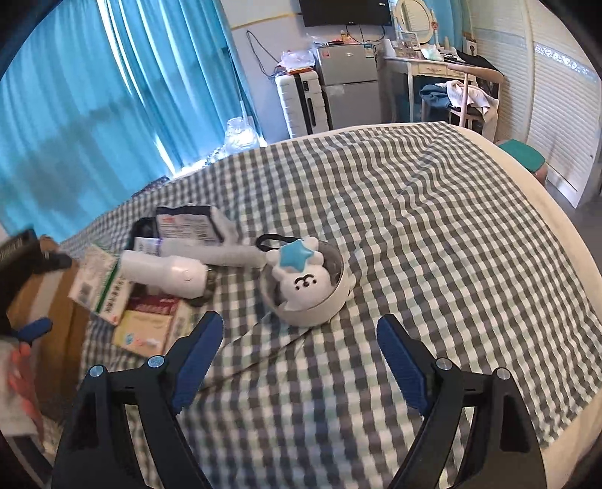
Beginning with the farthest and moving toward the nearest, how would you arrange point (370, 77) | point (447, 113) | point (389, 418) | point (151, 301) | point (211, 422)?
1. point (370, 77)
2. point (447, 113)
3. point (151, 301)
4. point (211, 422)
5. point (389, 418)

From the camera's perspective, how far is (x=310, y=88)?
1226mm

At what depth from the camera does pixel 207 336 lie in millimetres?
91

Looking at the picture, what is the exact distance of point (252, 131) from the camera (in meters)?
1.34

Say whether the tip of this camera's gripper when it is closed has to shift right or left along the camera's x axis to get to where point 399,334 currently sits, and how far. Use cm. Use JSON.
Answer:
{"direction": "right", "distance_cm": 4.1}

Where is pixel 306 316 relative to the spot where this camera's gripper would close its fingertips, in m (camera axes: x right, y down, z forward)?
(0.004, 0.019, 0.068)

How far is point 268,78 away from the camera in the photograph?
1441 mm

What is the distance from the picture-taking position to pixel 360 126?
1.289ft

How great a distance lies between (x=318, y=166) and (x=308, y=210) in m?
0.07

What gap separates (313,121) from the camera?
141.2 cm

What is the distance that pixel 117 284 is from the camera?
0.21 m

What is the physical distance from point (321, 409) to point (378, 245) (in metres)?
0.17

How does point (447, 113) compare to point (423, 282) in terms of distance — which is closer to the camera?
point (423, 282)

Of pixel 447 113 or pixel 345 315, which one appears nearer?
pixel 345 315

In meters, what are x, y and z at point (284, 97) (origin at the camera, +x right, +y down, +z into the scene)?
(-0.108, -1.005, 1.268)

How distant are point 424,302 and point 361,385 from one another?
95mm

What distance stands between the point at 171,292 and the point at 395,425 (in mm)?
241

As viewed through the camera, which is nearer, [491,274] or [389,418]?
[389,418]

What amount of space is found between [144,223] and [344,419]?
36.6 cm

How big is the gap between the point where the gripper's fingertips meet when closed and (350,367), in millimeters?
83

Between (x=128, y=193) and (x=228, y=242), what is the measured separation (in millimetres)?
1424

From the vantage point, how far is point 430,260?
0.21 metres

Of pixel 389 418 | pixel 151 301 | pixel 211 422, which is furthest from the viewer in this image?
pixel 151 301

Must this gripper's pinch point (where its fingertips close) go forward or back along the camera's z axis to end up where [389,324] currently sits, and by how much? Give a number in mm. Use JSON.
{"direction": "back", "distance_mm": 33}

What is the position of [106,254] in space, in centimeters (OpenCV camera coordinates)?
(-23.1, 0.3, 20.5)

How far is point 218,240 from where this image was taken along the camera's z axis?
0.28 m

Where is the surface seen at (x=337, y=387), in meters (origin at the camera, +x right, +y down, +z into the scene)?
(0.030, 0.110, 0.164)
